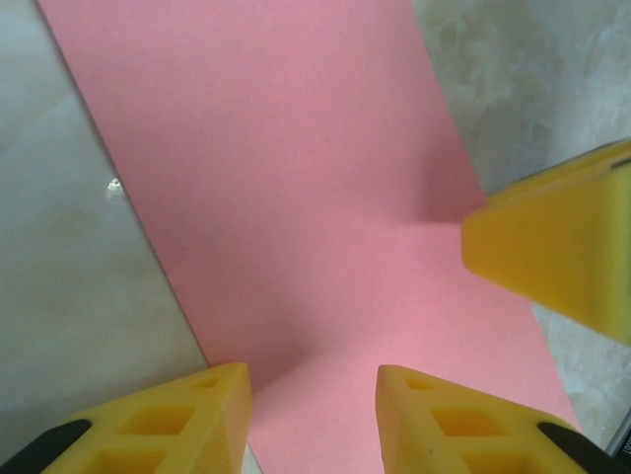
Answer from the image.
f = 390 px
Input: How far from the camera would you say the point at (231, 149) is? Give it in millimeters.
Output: 86mm
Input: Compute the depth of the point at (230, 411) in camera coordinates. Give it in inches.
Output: 3in
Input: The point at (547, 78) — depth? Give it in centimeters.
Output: 17cm
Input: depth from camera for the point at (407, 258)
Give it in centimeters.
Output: 13cm
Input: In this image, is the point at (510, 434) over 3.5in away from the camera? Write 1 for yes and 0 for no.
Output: 0
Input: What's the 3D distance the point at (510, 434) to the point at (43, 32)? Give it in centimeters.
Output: 10cm
